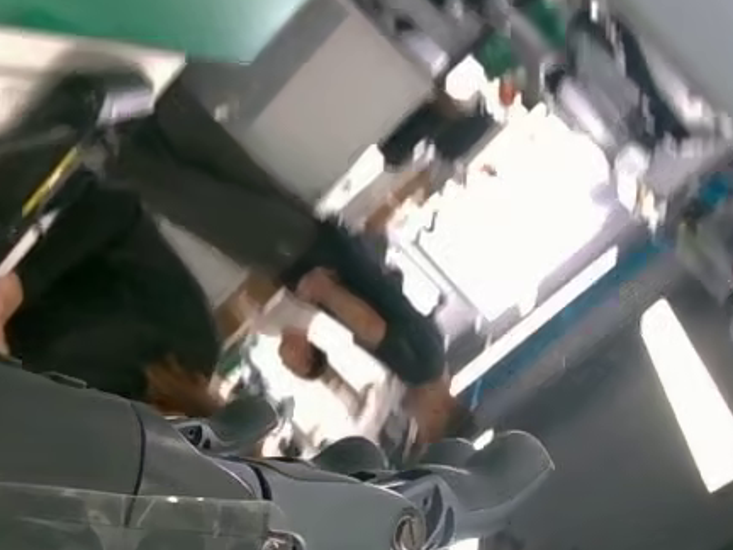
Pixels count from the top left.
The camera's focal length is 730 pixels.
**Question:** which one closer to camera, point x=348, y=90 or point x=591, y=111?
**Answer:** Point x=591, y=111.

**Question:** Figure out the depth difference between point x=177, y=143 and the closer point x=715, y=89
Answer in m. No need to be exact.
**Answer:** 0.8 m.

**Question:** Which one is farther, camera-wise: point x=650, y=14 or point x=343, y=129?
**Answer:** Point x=343, y=129.

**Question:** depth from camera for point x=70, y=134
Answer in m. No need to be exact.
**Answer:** 0.6 m.

